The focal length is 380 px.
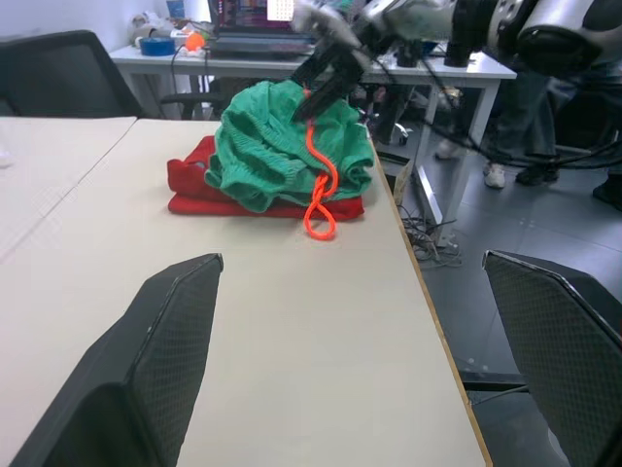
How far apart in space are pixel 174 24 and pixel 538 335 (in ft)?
4.818

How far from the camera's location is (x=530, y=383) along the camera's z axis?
0.261ft

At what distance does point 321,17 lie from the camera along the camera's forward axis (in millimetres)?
407

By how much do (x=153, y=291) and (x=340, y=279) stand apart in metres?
0.285

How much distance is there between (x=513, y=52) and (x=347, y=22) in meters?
0.181

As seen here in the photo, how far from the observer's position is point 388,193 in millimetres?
483

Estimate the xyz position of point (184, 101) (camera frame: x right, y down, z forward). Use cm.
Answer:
(-37.4, -39.2, 112.3)

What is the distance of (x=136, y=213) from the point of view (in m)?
0.426

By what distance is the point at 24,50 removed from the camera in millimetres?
827

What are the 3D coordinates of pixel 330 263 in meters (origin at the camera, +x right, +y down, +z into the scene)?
(0.019, 0.028, 0.368)

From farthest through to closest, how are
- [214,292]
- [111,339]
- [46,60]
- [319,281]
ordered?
[46,60] → [319,281] → [214,292] → [111,339]

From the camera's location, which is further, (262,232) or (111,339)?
(262,232)

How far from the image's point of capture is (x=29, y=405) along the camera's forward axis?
240 mm

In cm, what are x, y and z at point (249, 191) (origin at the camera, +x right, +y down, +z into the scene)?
(-6.2, -4.4, 38.8)

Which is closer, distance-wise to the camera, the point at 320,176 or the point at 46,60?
the point at 320,176

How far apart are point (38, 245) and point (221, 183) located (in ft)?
0.619

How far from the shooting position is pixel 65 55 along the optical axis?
0.889 m

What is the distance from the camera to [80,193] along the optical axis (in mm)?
461

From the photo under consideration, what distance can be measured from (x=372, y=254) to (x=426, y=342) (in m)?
0.111

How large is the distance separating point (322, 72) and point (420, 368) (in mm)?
338

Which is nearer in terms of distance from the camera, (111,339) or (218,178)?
(111,339)

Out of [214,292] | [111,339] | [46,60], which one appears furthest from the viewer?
[46,60]

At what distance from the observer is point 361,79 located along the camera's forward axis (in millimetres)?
425
